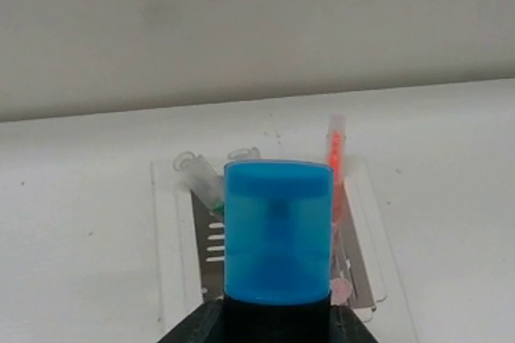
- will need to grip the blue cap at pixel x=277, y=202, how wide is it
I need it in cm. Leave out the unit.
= 2.5
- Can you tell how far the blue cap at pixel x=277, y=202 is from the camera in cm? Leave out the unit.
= 12.2
